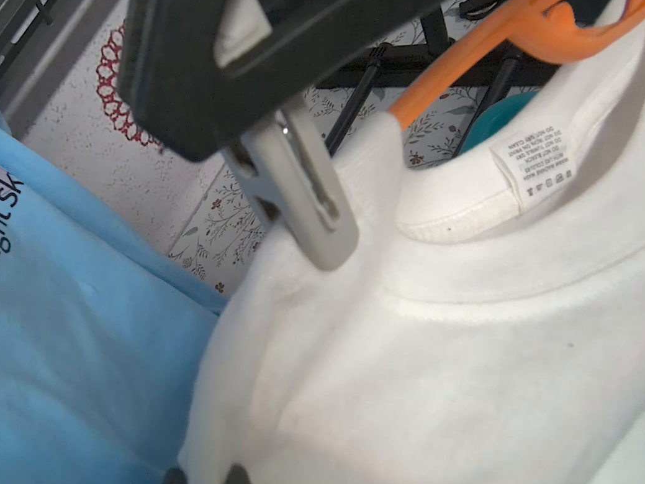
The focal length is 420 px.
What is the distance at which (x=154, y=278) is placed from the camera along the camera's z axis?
31.7 centimetres

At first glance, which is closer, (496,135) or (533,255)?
(533,255)

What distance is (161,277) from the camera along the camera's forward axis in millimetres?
351

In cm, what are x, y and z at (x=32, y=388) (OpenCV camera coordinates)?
(-13.9, 6.6, 17.2)

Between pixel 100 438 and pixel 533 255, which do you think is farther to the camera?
pixel 100 438

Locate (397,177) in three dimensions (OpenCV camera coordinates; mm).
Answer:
(18, -16, 122)

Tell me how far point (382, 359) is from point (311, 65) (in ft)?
0.250

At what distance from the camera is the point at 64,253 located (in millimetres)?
256

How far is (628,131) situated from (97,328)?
28.0cm

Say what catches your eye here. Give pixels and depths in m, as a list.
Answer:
- greyish-white clothespin [298, 192]: 0.085 m

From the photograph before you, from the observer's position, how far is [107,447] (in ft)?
0.631

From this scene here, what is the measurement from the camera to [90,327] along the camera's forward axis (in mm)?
249

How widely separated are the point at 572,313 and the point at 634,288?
0.021 metres

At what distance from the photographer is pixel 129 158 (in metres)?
0.563

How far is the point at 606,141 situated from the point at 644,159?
12mm

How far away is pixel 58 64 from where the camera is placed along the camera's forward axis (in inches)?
18.03

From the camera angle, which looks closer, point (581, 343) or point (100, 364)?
point (581, 343)

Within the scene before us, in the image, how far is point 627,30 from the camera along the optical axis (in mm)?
166
